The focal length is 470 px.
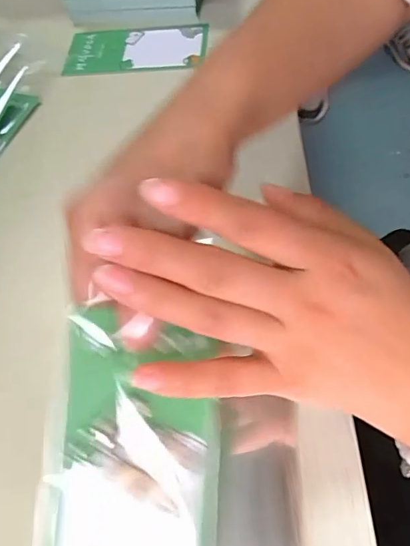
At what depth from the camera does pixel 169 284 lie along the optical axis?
0.183 m

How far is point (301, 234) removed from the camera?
0.184 m

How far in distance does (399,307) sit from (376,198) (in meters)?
1.065

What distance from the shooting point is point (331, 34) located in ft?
0.835

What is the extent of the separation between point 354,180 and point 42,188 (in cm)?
93.9

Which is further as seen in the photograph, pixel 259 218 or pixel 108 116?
pixel 108 116

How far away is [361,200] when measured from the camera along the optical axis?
3.862ft

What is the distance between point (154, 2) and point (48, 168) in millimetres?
194

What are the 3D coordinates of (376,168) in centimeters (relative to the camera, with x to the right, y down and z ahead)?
(43.1, -26.3, 114.1)

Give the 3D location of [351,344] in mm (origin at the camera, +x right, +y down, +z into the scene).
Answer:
(59, 28, 189)

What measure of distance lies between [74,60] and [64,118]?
6.3cm

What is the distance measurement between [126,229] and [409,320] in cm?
12.0

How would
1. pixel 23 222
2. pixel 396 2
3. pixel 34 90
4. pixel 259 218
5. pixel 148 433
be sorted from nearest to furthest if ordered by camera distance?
pixel 259 218
pixel 148 433
pixel 396 2
pixel 23 222
pixel 34 90

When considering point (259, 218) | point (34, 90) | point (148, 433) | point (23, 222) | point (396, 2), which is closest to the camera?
point (259, 218)

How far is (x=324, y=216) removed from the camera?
0.210 metres

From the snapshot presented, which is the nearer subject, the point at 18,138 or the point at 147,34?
the point at 18,138

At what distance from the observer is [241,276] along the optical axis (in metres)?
0.182

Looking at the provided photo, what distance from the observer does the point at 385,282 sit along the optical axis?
7.57 inches

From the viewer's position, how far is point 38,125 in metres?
0.409

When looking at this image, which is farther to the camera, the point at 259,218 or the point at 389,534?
the point at 389,534

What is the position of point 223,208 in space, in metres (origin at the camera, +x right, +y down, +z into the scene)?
(0.007, -0.025, 0.177)

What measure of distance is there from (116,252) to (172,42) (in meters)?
0.327

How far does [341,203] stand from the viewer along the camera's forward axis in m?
1.186
